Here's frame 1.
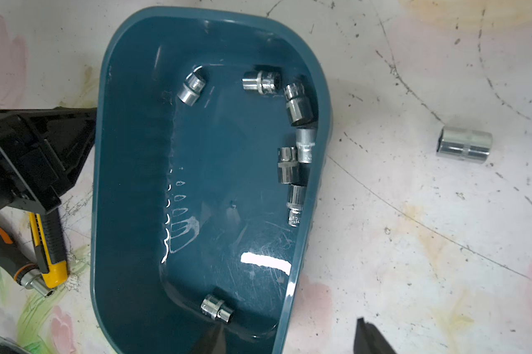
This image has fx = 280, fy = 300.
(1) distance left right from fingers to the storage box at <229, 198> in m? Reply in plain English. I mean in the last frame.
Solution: The arm's lateral step to align the jaws with the storage box at <229, 198> is 0.051 metres left.
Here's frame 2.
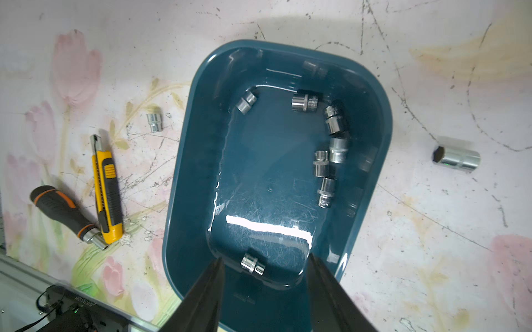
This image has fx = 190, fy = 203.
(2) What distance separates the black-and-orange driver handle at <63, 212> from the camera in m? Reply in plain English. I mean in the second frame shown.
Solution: The z-distance from the camera to the black-and-orange driver handle at <63, 212> is 0.302 metres.
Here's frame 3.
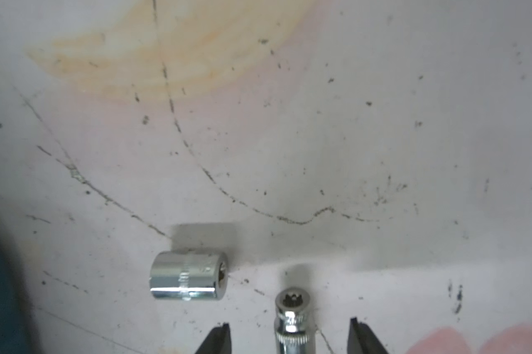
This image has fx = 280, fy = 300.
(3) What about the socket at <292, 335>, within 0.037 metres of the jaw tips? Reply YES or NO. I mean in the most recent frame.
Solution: YES
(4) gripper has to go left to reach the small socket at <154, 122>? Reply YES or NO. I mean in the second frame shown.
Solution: YES
